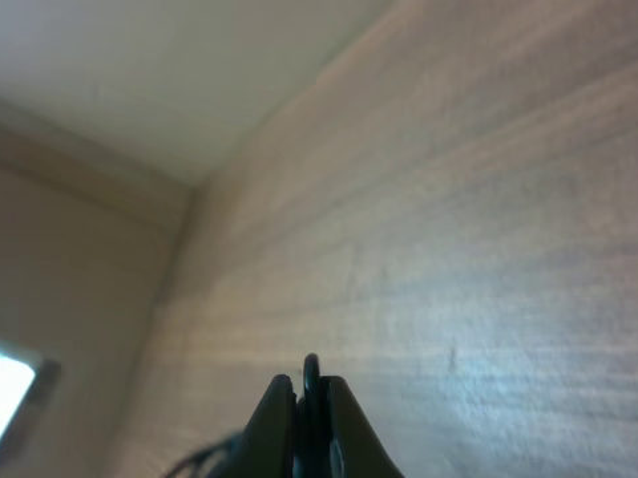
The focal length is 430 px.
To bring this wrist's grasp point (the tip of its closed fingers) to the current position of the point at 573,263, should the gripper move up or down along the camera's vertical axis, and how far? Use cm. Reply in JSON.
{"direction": "up", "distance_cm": 2.3}

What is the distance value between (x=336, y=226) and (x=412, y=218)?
0.310 feet

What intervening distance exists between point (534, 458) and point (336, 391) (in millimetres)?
148

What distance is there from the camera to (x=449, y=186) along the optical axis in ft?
0.942

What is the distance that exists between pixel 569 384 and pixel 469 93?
206mm

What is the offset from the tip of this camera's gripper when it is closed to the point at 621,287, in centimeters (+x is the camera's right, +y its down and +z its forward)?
(12.8, -1.4, 8.6)

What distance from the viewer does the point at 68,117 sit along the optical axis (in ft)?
2.536

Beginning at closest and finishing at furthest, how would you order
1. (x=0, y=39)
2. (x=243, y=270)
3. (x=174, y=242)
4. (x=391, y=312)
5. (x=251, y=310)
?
(x=391, y=312), (x=251, y=310), (x=243, y=270), (x=0, y=39), (x=174, y=242)

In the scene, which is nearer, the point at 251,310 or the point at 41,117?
the point at 251,310

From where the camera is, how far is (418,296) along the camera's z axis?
0.898 feet

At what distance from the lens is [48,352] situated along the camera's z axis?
2.390 feet

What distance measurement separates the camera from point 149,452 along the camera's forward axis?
1.845ft

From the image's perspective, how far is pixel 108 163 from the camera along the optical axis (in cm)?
84.7

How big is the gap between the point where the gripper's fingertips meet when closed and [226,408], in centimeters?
37.2

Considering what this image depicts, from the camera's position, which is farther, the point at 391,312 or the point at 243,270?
the point at 243,270

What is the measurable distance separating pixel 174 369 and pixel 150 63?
44.2cm

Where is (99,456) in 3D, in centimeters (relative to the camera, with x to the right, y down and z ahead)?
(-37.9, 37.5, 73.2)

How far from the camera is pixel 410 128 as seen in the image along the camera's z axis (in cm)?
35.0

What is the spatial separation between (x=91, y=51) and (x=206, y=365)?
1.581ft

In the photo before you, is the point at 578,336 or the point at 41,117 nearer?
the point at 578,336

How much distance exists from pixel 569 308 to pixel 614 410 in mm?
45

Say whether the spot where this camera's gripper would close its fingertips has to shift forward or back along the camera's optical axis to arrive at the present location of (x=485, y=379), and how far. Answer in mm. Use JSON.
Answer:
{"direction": "forward", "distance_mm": 120}

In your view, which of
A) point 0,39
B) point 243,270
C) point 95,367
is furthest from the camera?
point 95,367

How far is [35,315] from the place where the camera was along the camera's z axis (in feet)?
2.400

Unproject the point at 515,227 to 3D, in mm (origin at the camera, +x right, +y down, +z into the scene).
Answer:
(106, -6, 234)

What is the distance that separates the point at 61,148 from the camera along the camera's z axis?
0.814m

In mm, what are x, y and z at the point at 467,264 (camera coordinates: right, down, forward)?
(86, 15, 251)
